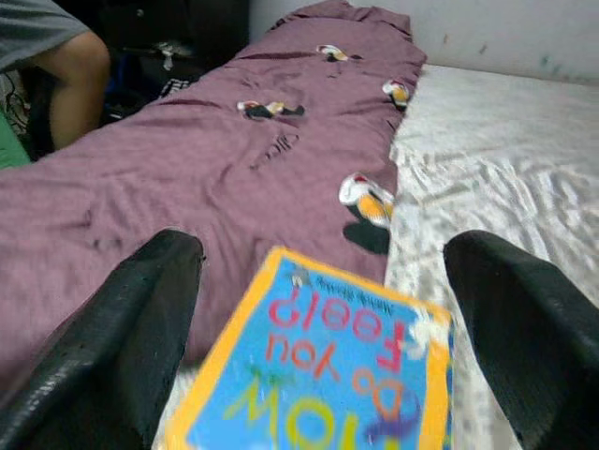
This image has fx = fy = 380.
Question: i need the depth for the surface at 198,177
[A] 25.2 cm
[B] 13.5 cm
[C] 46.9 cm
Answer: [C] 46.9 cm

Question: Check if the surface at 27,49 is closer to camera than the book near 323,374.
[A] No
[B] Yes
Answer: [A] No

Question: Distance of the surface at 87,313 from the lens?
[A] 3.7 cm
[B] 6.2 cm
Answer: [B] 6.2 cm

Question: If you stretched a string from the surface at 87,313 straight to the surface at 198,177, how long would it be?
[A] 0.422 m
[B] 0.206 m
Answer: [A] 0.422 m

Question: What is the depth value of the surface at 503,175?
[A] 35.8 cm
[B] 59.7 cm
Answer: [B] 59.7 cm

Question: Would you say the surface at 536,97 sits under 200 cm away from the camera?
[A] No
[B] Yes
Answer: [B] Yes

